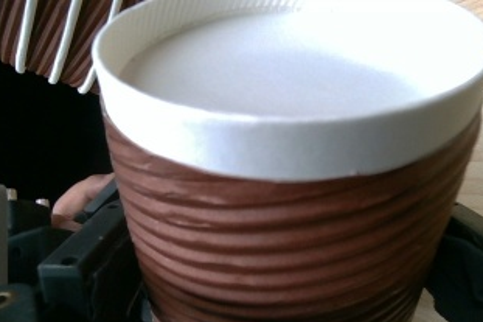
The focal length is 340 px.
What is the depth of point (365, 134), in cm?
4.3
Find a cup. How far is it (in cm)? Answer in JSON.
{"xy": [357, 69], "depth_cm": 6.6}
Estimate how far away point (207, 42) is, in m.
0.074
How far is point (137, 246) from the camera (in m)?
0.065
